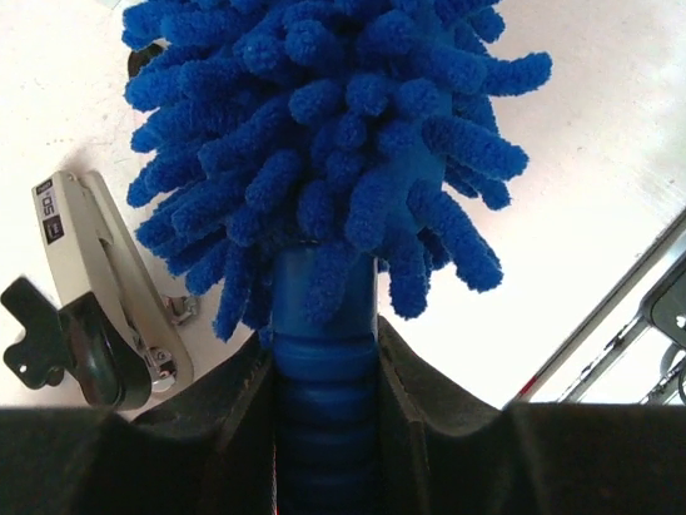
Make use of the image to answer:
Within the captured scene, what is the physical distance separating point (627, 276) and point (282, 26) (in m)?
0.22

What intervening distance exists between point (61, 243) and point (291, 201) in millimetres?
226

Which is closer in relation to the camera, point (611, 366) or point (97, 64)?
point (611, 366)

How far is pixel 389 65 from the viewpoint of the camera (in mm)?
99

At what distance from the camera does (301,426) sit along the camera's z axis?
0.348 ft

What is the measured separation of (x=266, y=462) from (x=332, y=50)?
0.08 meters

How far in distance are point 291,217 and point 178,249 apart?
0.095 ft

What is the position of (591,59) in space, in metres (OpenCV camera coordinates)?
(0.124, -0.099, 0.249)

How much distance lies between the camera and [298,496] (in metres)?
0.11

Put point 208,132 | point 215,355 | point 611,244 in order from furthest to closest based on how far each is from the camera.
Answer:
point 215,355 > point 611,244 > point 208,132

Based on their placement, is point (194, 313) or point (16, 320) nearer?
point (194, 313)

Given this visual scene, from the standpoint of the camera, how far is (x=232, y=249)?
0.366 feet

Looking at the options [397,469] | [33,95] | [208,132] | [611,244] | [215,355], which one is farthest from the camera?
[33,95]

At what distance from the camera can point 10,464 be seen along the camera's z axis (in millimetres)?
31

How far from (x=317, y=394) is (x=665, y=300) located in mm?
207

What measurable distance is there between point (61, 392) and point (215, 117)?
0.30 m

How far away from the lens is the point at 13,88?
12.95 inches

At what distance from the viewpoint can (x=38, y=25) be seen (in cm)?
32.3

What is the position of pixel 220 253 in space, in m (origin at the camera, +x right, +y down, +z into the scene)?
(-0.029, -0.001, 0.115)

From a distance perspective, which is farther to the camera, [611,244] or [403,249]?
[611,244]

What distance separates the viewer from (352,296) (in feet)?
0.35

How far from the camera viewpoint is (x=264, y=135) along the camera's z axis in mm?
99

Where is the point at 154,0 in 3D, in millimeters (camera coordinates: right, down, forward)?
(-44, -60, 113)
